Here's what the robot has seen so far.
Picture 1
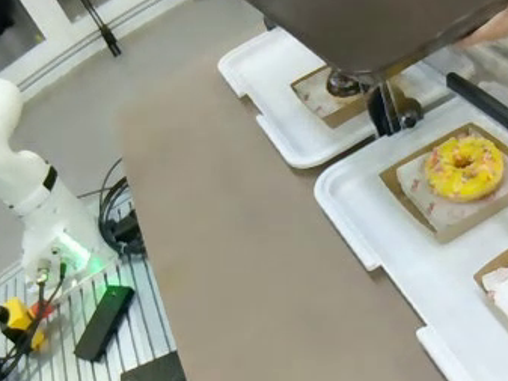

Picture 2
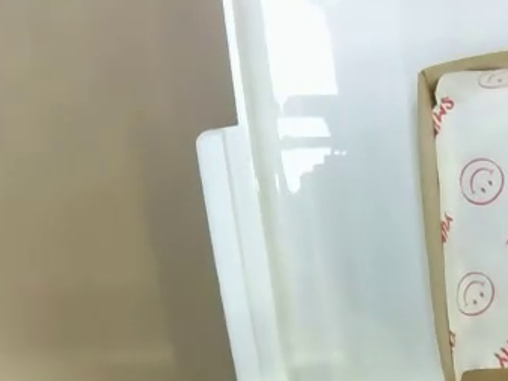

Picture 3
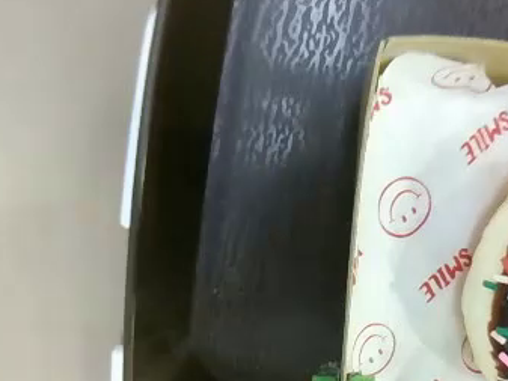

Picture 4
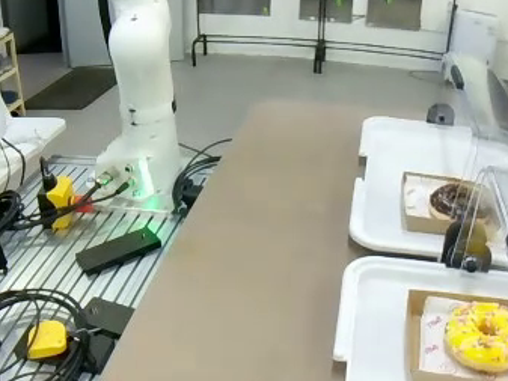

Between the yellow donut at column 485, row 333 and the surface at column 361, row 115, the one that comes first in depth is the yellow donut at column 485, row 333.
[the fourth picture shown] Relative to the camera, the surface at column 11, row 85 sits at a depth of 3621 millimeters.
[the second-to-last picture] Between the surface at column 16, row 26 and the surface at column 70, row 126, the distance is 93 millimeters.
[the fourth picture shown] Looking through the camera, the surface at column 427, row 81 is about 4038 millimeters away.
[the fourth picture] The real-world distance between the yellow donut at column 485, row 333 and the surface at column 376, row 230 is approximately 248 millimeters.
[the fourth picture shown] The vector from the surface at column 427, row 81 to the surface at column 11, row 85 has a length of 3081 millimeters.
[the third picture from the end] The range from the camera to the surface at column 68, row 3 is 219 millimeters.
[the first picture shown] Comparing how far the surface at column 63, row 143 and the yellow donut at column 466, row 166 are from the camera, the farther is the surface at column 63, row 143.
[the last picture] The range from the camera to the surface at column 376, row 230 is 754 millimeters.
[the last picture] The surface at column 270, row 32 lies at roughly 4456 millimeters from the camera.
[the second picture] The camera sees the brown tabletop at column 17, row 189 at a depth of 235 millimeters.
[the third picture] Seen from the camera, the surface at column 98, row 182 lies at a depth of 408 millimeters.
